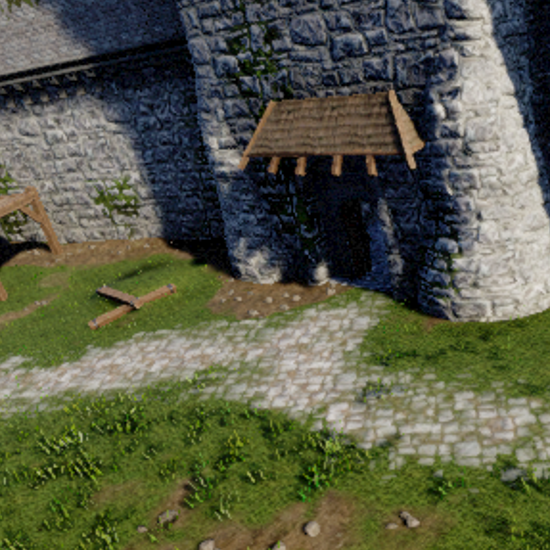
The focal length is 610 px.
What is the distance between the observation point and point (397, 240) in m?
16.8

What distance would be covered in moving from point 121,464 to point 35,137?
60.9 feet

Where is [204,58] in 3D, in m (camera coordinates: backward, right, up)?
(-19.20, -1.98, 6.54)

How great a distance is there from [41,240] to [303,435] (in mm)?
22489

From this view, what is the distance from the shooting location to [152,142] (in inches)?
986

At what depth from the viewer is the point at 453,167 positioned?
46.2 ft

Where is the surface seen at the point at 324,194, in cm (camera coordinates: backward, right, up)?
(-1878, 163, 246)

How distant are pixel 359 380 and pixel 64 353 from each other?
1011 cm

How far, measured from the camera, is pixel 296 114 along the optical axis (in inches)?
673

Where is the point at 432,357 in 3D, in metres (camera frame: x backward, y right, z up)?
(-14.22, 3.81, -1.97)

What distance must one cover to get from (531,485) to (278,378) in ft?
22.8

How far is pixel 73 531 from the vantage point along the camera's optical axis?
40.4 ft

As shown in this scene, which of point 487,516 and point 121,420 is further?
point 121,420

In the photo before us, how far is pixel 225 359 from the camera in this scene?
1691 centimetres

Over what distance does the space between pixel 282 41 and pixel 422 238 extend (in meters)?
6.49

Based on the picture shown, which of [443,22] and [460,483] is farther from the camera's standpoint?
[443,22]

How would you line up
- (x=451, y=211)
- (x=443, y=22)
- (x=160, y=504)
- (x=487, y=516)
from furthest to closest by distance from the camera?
(x=451, y=211) > (x=443, y=22) > (x=160, y=504) > (x=487, y=516)

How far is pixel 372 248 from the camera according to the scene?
70.5ft

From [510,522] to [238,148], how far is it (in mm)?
14109

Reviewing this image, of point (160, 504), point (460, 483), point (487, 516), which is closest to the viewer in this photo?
point (487, 516)

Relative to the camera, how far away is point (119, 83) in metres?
24.3

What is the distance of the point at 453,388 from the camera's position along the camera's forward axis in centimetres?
1292

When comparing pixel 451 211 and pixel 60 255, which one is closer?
pixel 451 211
